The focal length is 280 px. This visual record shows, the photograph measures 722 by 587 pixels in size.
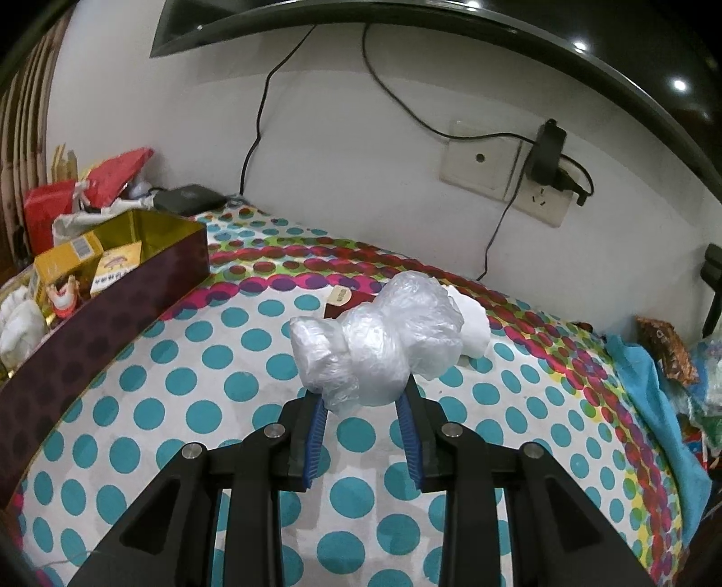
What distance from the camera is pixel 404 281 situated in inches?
4.81

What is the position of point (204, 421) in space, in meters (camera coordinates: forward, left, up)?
(0.141, 0.096, -0.071)

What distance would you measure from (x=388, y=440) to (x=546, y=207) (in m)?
0.319

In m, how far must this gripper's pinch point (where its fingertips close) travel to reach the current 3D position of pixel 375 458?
0.057

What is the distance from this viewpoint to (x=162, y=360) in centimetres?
16.6

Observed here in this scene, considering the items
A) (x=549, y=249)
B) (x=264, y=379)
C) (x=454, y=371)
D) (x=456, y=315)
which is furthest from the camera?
(x=549, y=249)

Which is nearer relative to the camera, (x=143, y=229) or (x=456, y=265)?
(x=143, y=229)

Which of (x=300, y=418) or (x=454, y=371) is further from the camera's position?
(x=454, y=371)

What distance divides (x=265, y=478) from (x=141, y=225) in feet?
1.139

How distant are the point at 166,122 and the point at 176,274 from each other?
1.563 feet

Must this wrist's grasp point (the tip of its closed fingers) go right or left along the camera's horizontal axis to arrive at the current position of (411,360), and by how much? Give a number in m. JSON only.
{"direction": "right", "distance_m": 0.019}

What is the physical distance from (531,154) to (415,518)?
0.352m

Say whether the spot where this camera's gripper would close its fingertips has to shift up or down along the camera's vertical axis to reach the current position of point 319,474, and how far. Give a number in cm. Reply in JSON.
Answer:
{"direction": "down", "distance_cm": 5.7}

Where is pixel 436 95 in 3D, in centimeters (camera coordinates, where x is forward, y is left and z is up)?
(25.5, -9.2, 25.6)

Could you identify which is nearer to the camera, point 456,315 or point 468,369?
point 456,315

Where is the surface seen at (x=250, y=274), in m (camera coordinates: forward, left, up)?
(0.275, 0.115, 0.033)

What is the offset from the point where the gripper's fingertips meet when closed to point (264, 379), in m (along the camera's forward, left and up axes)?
(0.049, 0.067, -0.014)

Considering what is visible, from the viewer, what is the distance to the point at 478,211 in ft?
1.034

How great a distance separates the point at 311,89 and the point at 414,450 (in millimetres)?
419

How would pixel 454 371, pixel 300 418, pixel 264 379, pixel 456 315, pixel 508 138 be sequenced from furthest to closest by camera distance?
pixel 508 138 → pixel 454 371 → pixel 264 379 → pixel 456 315 → pixel 300 418

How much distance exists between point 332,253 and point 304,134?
18.4 centimetres

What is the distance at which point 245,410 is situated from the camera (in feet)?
0.510

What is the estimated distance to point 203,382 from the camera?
16.3 cm

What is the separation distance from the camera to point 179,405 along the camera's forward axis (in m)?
0.143

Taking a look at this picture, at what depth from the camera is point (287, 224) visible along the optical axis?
0.395 metres

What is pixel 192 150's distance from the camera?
403mm

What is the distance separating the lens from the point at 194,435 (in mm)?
132
